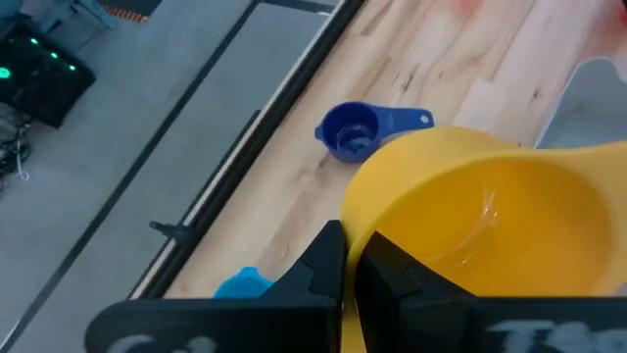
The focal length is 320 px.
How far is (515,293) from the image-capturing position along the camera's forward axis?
123mm

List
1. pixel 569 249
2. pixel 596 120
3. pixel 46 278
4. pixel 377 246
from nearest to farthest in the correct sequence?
pixel 377 246 → pixel 569 249 → pixel 596 120 → pixel 46 278

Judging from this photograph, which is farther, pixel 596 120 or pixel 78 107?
pixel 78 107

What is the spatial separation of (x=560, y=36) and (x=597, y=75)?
0.139 m

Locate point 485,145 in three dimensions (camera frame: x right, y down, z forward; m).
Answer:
(0.048, -0.010, 0.089)

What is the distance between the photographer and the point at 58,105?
223.7cm

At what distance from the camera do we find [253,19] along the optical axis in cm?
200.1

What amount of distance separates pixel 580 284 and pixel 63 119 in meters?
2.921

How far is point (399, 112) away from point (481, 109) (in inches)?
4.34

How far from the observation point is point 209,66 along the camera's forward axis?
1.953 m

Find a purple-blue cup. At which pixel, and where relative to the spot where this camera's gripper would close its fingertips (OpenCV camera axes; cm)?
(353, 127), offset (3.9, -8.8, 31.8)

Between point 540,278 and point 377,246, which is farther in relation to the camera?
point 540,278

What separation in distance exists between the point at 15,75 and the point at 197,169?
156.5cm

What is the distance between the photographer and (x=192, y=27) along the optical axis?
7.153ft

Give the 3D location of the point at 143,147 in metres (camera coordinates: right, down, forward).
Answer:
(-1.012, -0.186, 1.847)

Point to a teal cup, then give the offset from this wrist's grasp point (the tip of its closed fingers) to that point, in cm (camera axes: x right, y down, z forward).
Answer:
(245, 284), offset (-9.0, 10.0, 24.8)

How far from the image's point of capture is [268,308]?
0.035 m

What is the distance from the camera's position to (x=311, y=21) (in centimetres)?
185.3

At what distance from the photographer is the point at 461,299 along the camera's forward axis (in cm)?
3.8
